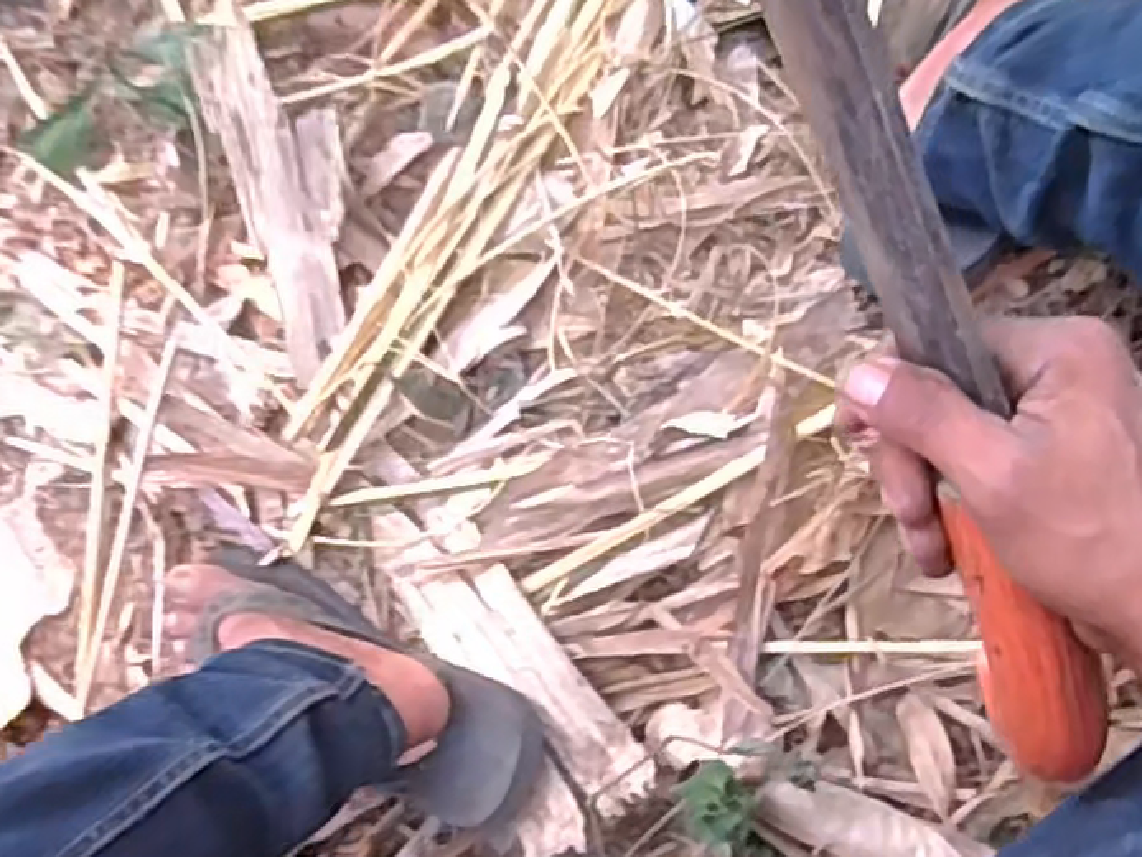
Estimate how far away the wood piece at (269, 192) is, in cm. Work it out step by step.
Endpoints: (224, 2), (341, 333)
Physical size ~ 20.2 cm
Size in pixels = sqrt((341 - 224)**2 + (333 - 2)**2) = 351 px
Focal length ~ 1130 px
Depth = focal length * physical size / size in pixels = 1130 * 20.2 / 351 = 65.0 cm
